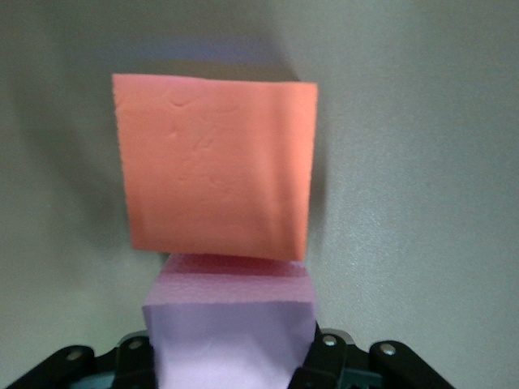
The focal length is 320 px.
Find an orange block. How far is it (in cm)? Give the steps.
Pixel: (216, 151)
Edge pixels: (122, 162), (309, 171)
Apparent size = √((309 - 122)² + (171 - 162)²) = 187 px
True size ≈ 6.1 cm
Depth = focal length · true size / apparent size = 320 · 6.1 / 187 = 10.4 cm
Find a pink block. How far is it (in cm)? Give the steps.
Pixel: (231, 319)
Edge pixels: (146, 321), (315, 321)
Apparent size = 315 - 146 = 169 px
True size ≈ 5.9 cm
Depth = focal length · true size / apparent size = 320 · 5.9 / 169 = 11.2 cm
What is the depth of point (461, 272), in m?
0.174
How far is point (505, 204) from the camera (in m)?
0.161
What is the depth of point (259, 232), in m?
0.107
